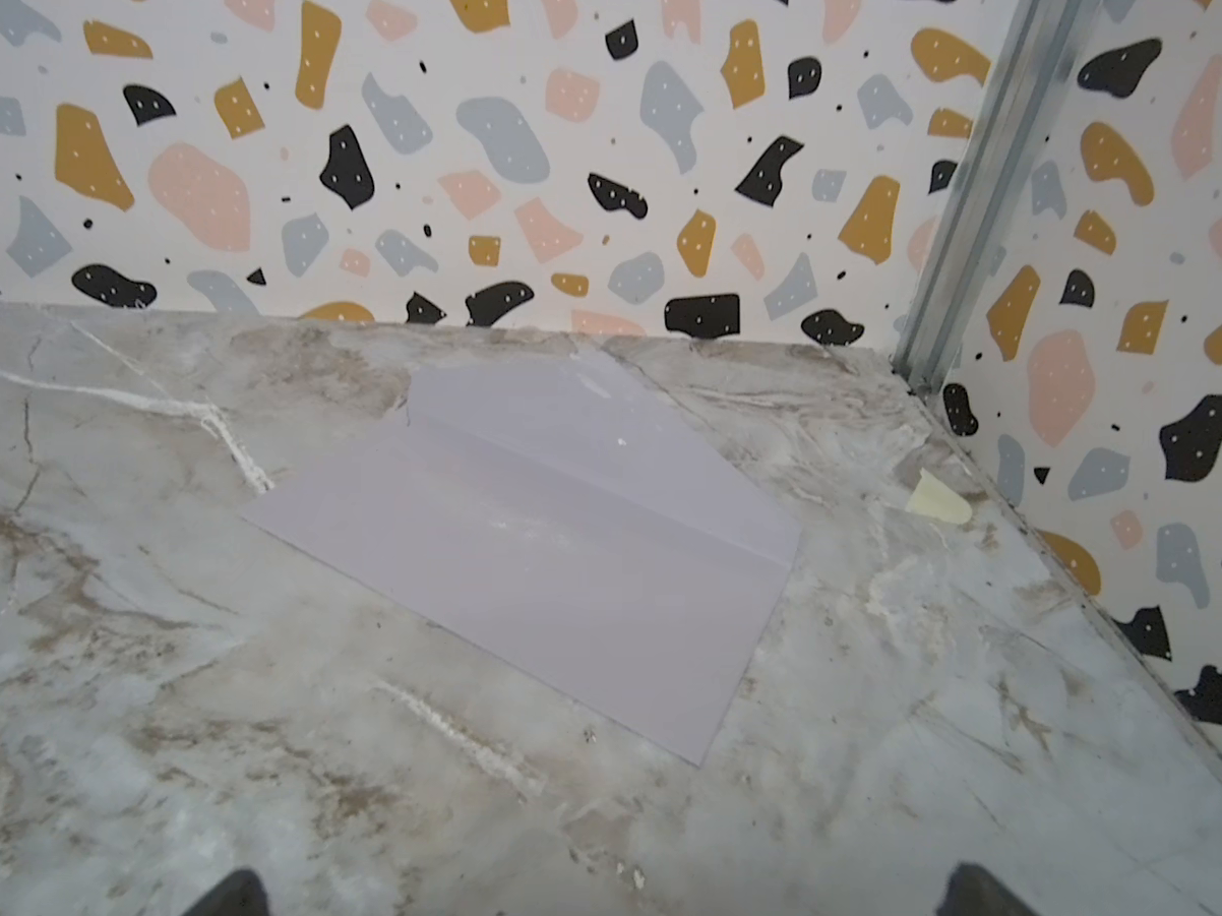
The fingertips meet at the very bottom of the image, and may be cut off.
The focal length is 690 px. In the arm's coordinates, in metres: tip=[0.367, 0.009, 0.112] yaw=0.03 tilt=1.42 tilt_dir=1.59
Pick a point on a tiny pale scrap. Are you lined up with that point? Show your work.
Tiny pale scrap: pixel (938, 499)
Going straight down, the gripper lands: below the image
Error right in the image ≈ 0.183 m
Error up in the image ≈ 0.242 m
Image right, in the arm's axes = (cos(yaw), sin(yaw)) = (cos(0.03), sin(0.03)) = (1.000, 0.030)
Image up, in the arm's axes = (-sin(yaw), cos(yaw)) = (-0.030, 1.000)
Move = error right × image right + error up × image up = 0.183 × (1.000, 0.030) + 0.242 × (-0.030, 1.000) = (0.176, 0.247) m
Target = tip + move = (0.367, 0.009) + (0.176, 0.247) = (0.543, 0.256) m
Length of the move = √(0.176² + 0.247²) = 0.303 m
Lined up (within 0.02 m)? 0.303 ≥ 0.02, so no
